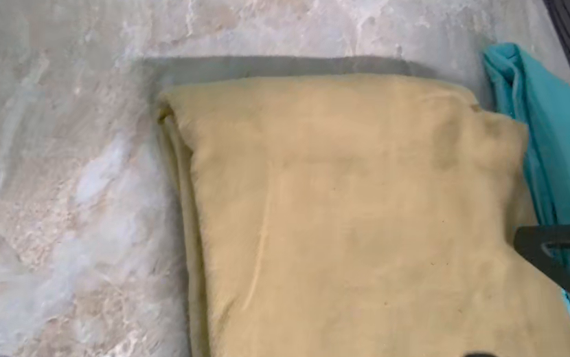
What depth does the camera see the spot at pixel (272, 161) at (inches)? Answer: I'd estimate 10.0 inches.
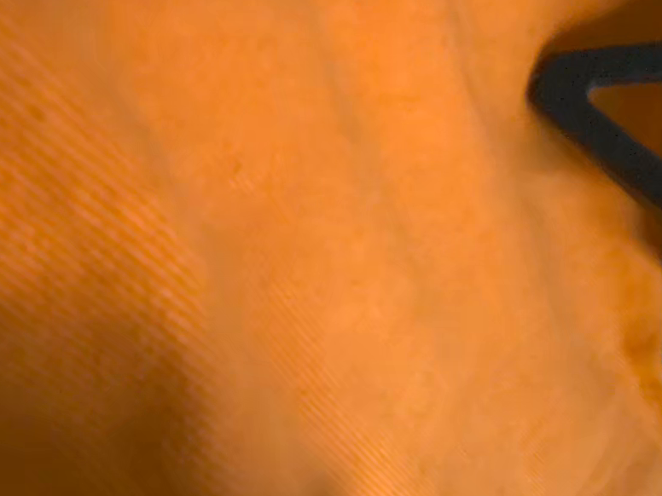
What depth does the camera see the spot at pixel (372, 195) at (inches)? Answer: I'd estimate 4.4 inches.
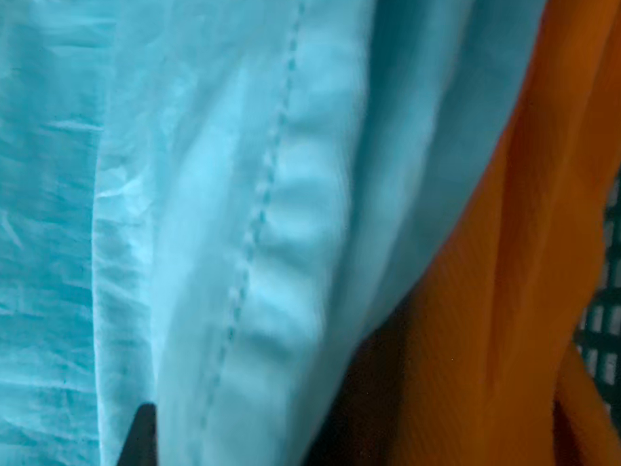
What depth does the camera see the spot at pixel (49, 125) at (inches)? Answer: I'd estimate 5.7 inches.
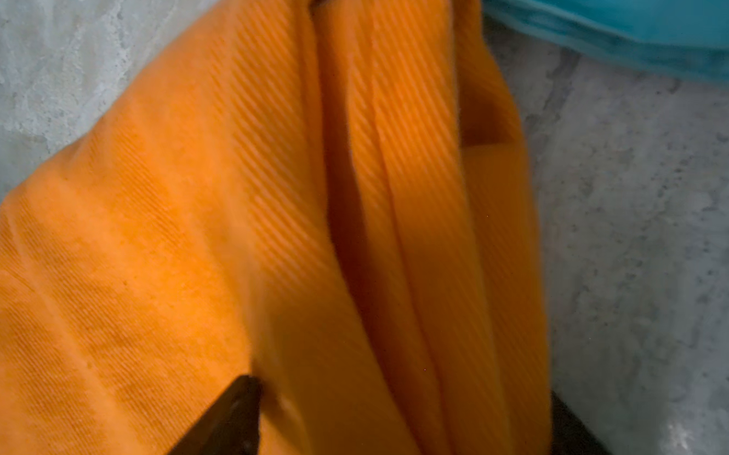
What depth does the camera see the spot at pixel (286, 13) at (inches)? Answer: I'd estimate 2.4 inches.
